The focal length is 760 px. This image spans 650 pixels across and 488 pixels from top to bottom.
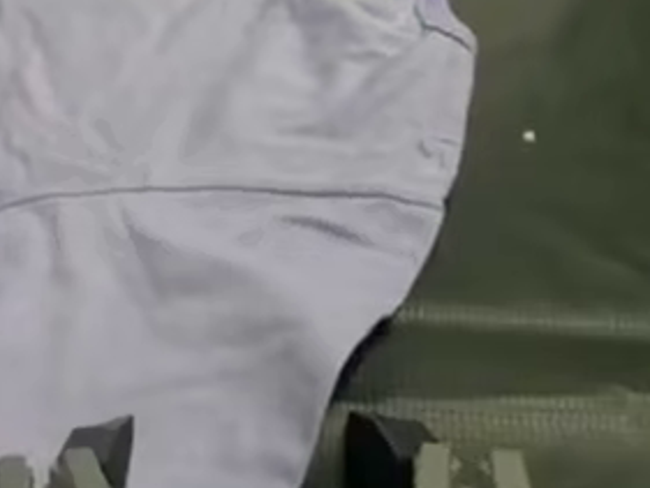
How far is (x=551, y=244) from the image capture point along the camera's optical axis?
296mm

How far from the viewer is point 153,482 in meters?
0.249

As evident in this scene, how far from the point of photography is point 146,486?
248 mm

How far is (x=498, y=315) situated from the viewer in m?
0.272

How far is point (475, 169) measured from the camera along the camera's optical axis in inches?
12.83

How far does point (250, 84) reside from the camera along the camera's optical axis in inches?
14.30

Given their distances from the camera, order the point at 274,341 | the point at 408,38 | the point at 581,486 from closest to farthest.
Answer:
the point at 581,486, the point at 274,341, the point at 408,38

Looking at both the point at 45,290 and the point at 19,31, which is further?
the point at 19,31

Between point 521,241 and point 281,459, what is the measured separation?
0.402 feet

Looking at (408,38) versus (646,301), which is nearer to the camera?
(646,301)

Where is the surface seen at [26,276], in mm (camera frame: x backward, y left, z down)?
(-278, 114, 12)

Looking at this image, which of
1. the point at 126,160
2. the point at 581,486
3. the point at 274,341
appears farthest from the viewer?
the point at 126,160

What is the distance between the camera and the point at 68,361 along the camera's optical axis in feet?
0.834

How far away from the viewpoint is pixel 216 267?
0.909 ft

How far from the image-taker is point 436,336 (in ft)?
0.875

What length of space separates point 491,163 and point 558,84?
66 millimetres

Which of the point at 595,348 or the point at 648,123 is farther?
the point at 648,123

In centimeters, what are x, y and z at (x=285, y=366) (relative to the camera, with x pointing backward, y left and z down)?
(-25.1, 1.4, 4.0)

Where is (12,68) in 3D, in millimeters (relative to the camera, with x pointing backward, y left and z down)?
(-377, 163, -92)

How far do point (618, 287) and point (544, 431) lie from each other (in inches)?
2.65

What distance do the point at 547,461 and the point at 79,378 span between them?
0.150m

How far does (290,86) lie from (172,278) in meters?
0.129

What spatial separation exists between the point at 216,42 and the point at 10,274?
0.173 m
